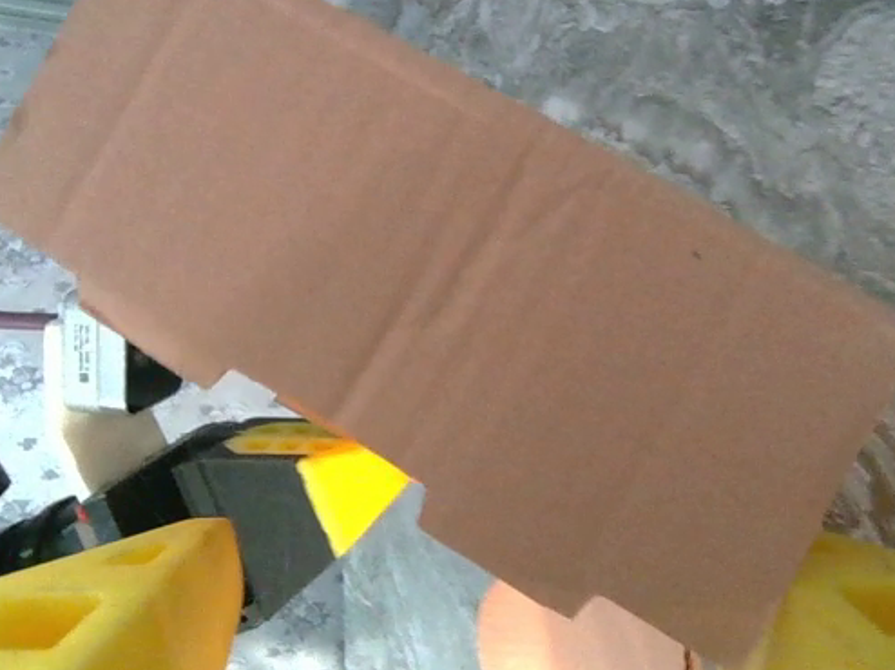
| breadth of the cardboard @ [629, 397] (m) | 0.035 |
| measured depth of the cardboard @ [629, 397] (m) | 0.065 |
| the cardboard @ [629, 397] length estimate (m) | 0.090 |
